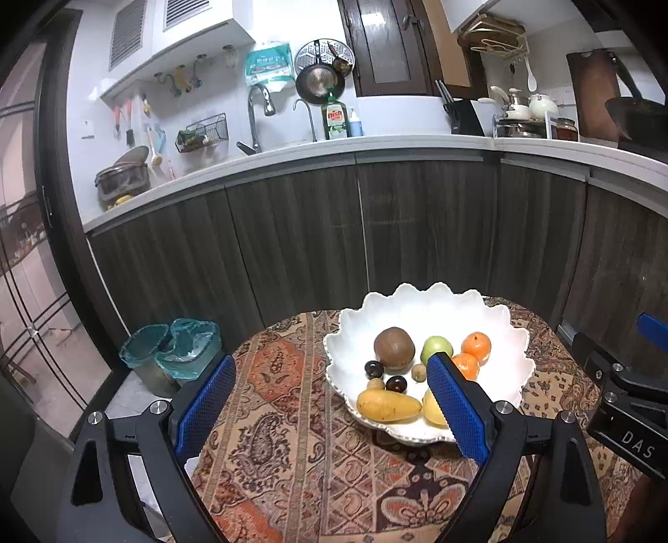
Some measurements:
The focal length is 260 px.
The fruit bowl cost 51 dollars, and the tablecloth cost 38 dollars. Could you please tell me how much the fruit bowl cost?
The fruit bowl cost 51 dollars.
How far do you reckon the white counter at <292, 155> is from the patterned cloth at <292, 418>?
62.7 centimetres
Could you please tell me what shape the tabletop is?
Round
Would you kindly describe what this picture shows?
A robot gripper with blue pads faces a white bowl of assorted fruit on a table with a patterned cloth, in a kitchen with dark cabinets and a curved pale counter.
Which one is farther, camera-wise: the white scalloped bowl at <493, 318> or the yellow mango at <388, 405>?
the white scalloped bowl
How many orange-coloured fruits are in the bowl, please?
There are two orange-coloured fruits in the bowl.
